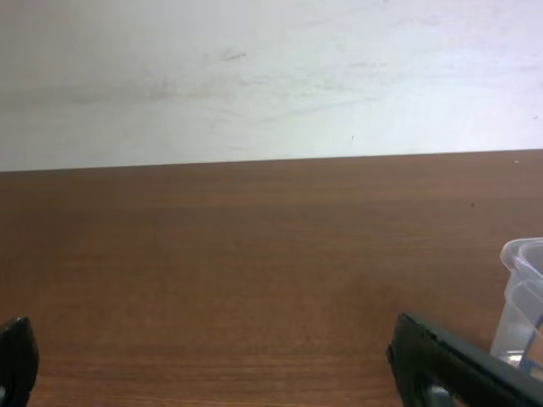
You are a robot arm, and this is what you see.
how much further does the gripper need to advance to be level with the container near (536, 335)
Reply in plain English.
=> Something like 0.084 metres.
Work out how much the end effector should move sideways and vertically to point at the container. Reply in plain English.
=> Move the gripper 0.184 metres right and 0.087 metres down.
